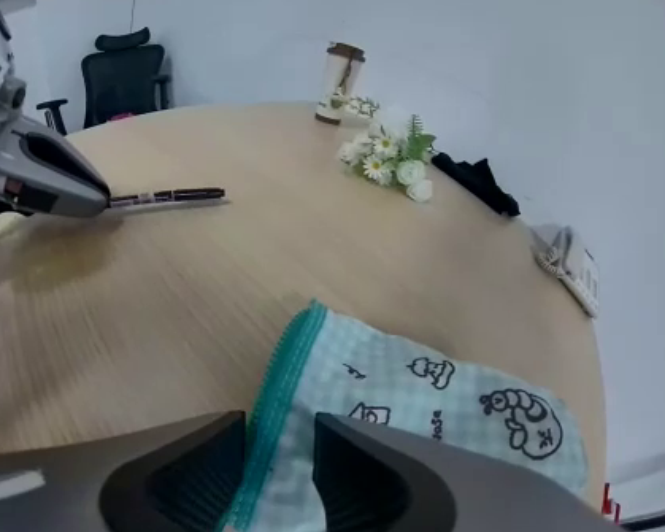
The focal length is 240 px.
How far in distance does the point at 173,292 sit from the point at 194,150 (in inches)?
10.24

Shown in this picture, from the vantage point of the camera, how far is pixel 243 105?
531mm

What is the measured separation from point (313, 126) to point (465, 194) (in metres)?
0.379

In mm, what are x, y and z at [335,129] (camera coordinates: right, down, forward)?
(17, -327, 558)

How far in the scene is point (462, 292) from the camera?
267 millimetres

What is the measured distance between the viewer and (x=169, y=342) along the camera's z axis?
12.1 cm

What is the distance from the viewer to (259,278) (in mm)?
180

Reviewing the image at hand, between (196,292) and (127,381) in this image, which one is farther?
(196,292)

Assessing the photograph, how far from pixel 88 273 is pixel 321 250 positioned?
0.661 feet

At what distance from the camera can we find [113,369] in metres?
0.095

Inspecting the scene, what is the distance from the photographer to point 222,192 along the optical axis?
0.228 metres

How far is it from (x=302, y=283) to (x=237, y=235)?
0.075 meters

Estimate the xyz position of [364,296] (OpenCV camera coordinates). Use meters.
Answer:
(0.027, 0.025, 0.206)

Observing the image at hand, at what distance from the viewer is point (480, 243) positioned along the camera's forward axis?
0.385m

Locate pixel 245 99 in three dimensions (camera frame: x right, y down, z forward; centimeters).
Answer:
(-36.6, -79.2, 98.2)

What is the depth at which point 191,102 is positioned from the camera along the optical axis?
3.915 ft

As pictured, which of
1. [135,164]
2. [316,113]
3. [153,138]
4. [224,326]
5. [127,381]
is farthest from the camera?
[316,113]

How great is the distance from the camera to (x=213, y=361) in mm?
125

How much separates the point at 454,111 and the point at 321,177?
560 mm

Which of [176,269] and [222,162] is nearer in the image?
[176,269]

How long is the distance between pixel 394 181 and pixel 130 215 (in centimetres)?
36.0

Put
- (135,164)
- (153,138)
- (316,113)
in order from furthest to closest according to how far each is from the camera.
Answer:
1. (316,113)
2. (153,138)
3. (135,164)
